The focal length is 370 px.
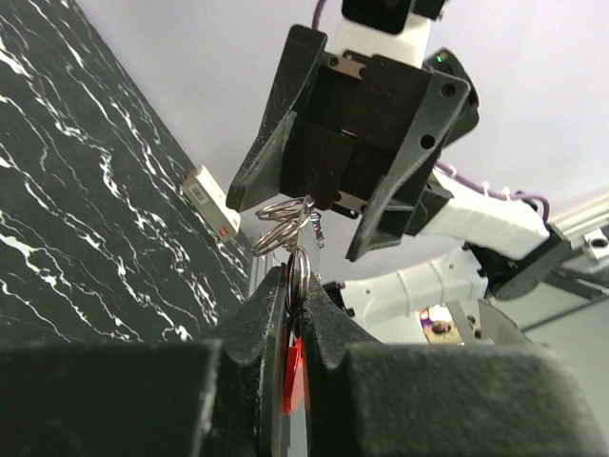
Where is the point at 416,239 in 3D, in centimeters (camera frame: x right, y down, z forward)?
(26.5, 1.9, 83.3)

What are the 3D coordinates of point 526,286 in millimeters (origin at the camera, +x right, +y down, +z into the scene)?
(309, 74, 498)

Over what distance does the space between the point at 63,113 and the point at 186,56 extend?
0.284 metres

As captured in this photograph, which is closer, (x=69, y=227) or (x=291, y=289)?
(x=291, y=289)

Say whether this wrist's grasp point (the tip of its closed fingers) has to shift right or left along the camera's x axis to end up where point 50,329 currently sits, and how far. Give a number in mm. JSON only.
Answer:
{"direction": "left", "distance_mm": 178}

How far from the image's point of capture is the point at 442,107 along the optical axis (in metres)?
0.197

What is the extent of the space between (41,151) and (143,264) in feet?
0.470

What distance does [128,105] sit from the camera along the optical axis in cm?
54.0

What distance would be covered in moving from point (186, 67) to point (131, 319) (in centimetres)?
45.3

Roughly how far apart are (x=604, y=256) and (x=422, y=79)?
0.826 m

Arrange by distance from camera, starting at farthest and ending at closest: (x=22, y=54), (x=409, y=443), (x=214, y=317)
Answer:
(x=214, y=317) > (x=22, y=54) > (x=409, y=443)

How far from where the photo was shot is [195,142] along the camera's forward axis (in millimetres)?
681

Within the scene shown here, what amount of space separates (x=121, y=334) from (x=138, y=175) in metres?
0.225

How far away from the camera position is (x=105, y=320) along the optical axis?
1.047 feet

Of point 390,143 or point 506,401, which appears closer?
point 506,401

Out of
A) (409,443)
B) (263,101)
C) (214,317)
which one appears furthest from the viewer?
(263,101)

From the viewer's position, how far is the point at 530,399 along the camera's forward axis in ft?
0.099

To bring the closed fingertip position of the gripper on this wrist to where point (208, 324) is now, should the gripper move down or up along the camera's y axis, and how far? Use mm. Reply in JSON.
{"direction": "down", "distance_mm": 98}

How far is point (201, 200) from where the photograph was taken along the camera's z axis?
581mm

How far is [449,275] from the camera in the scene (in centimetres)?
51.0

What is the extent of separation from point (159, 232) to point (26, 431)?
45.8 centimetres

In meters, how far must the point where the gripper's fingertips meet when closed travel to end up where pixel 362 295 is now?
0.390

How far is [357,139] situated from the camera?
0.224m

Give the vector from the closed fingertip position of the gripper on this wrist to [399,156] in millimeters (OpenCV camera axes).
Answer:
(54, -57, 41)

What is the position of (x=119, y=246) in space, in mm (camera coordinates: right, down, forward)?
(-182, 15, 380)

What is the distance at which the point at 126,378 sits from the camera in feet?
0.103

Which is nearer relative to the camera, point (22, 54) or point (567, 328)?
point (22, 54)
